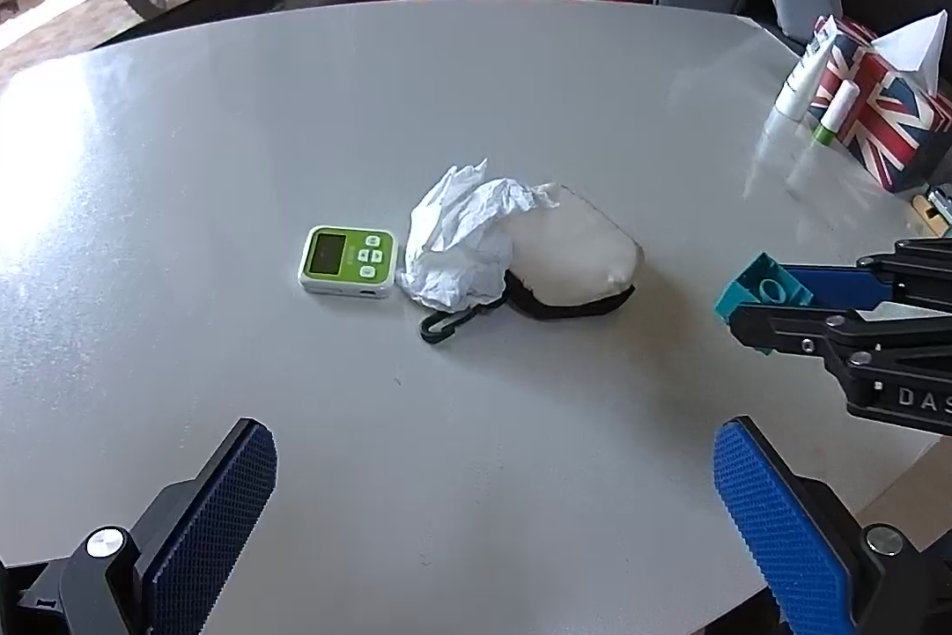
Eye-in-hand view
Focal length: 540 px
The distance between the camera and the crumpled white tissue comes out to 224 mm.
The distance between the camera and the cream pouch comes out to 271 mm.
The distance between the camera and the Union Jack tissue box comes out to 393 mm.
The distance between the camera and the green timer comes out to 258 mm.
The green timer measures 45 mm across.
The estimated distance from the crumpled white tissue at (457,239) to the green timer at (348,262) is 66 mm.
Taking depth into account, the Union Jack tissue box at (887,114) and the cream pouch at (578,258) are 374 mm apart.
